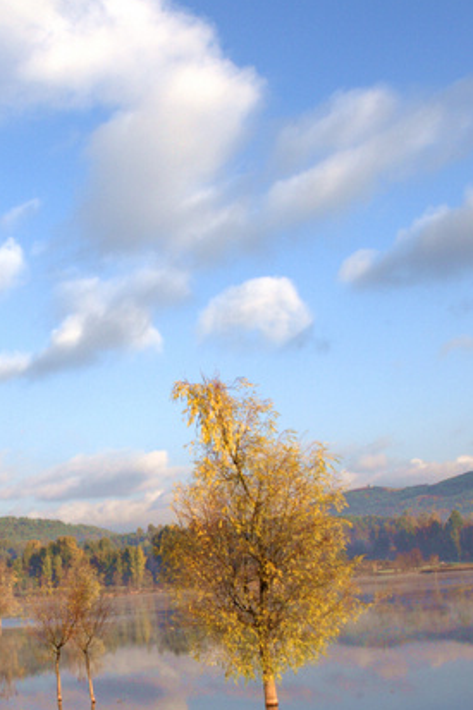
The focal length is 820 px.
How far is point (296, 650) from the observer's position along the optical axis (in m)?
31.1

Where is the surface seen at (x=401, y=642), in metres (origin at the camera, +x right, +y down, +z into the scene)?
(12.82, 23.20, 63.98)

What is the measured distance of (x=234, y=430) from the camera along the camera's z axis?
32884 millimetres

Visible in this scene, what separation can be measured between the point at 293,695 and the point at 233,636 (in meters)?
14.8

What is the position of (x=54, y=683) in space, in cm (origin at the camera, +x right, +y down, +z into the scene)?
(-1344, 2481, 5646)

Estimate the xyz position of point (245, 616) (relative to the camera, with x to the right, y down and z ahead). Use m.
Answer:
(0.33, 10.68, 31.68)

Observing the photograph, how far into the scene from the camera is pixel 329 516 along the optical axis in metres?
33.3

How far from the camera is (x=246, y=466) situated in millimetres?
32905

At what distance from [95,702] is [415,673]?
1885 centimetres

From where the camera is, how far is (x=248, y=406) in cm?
3348

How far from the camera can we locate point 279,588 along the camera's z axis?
31734 millimetres

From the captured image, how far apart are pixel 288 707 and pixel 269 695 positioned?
10.2m

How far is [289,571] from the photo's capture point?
31.7m

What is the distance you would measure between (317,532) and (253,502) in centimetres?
271

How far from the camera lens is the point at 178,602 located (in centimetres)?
3317

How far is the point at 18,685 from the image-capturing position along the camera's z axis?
56917 mm
